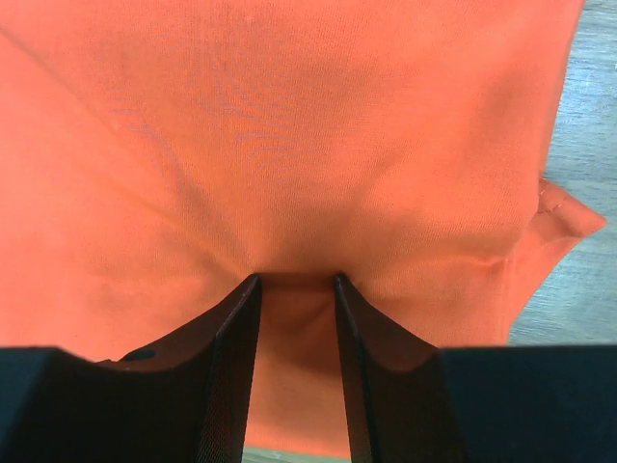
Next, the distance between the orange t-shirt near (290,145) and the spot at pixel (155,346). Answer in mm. 76 millimetres
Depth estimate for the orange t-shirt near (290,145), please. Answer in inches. 5.0 inches
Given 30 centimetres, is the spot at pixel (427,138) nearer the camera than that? Yep
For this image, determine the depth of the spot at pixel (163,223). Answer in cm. 14.3 centimetres
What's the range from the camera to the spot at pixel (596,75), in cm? 11.9 centimetres
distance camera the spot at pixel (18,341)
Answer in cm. 16.8 centimetres
